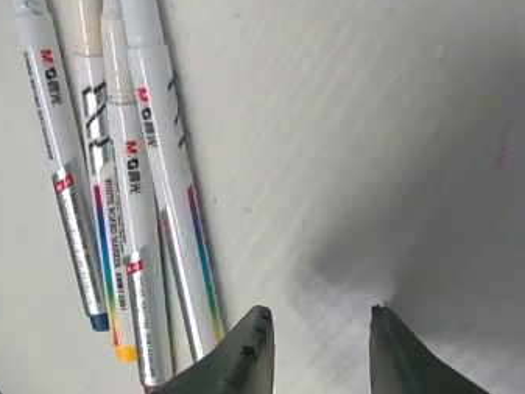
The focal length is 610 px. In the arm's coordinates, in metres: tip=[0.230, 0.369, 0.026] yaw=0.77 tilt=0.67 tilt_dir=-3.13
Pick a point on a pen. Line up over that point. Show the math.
Pen: pixel (145, 35)
Going straight down, the gripper lands at: (339, 305)
Offset right in the picture: about -0.052 m
Offset up in the picture: about 0.064 m
Picture right, in the arm's axes = (cos(yaw), sin(yaw)) = (cos(0.77), sin(0.77)) = (0.718, 0.696)
Picture up, in the arm's axes = (-sin(yaw), cos(yaw)) = (-0.696, 0.718)
Move = offset right * picture right + offset up * picture up = -0.052 * (0.718, 0.696) + 0.064 * (-0.696, 0.718) = (-0.082, 0.010) m
New position = tip + move = (0.230, 0.369) + (-0.082, 0.010) = (0.148, 0.379) m
Length of the move = sqrt((-0.082)^2 + 0.010^2) = 0.083 m
Lined up to begin with (within 0.02 m)? 0.083 >= 0.02, so no
